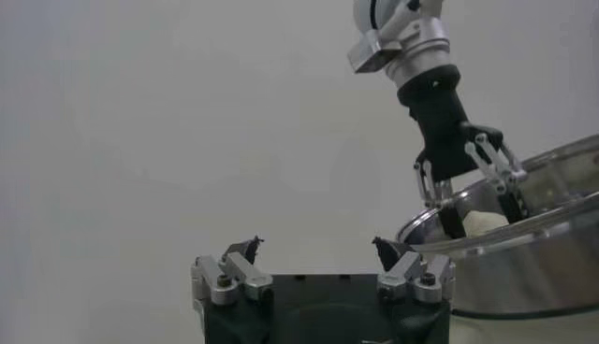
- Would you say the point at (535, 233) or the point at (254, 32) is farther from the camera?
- The point at (254, 32) lies farther out.
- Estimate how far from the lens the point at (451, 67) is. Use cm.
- 32.7 cm.
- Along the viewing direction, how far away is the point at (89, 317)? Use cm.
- 55.2 cm, roughly.
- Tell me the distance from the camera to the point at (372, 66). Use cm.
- It's roughly 35.1 cm from the lens.
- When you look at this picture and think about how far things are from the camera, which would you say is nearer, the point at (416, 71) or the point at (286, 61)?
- That's the point at (416, 71).
